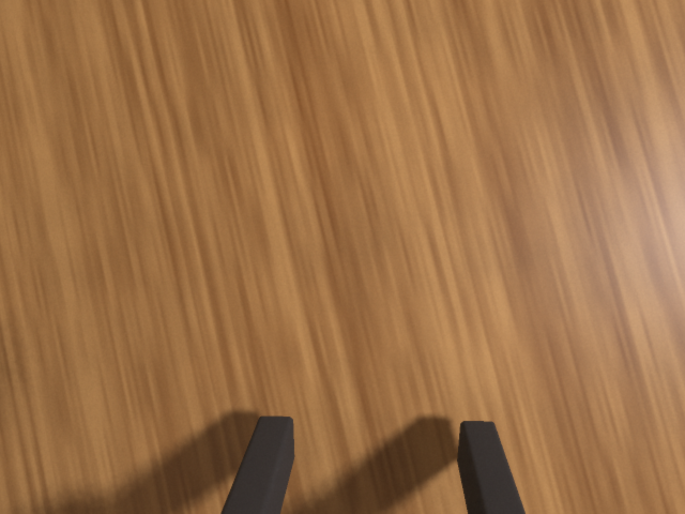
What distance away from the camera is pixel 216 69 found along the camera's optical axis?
0.619ft

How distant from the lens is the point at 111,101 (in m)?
0.194

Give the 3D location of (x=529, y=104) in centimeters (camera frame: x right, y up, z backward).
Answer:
(6.7, 5.5, -17.2)

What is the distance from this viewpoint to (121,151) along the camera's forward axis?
19.2 cm

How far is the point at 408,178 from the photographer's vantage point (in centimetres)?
17.7

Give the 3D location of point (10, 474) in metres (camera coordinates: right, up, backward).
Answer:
(-0.121, -0.080, -0.190)

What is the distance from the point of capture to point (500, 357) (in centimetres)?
16.9

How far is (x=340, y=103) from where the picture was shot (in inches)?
7.15

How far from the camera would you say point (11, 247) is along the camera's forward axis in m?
0.196

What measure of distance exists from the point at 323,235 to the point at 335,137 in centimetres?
3.6

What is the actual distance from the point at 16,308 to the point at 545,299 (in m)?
0.194

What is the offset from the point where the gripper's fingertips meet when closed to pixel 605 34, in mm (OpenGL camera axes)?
(83, 138, -12)

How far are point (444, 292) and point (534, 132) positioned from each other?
0.216 ft

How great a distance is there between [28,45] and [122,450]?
0.158m

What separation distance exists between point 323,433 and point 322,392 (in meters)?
0.014

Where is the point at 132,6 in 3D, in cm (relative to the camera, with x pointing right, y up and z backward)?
(-8.0, 9.5, -19.5)

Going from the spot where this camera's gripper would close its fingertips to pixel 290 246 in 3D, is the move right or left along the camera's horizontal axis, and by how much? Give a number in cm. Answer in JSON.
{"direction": "left", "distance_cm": 3.0}

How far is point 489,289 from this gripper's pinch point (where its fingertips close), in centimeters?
6.4

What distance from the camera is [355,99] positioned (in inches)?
7.12

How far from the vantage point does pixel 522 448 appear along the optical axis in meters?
0.166

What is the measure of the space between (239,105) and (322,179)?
0.139 ft
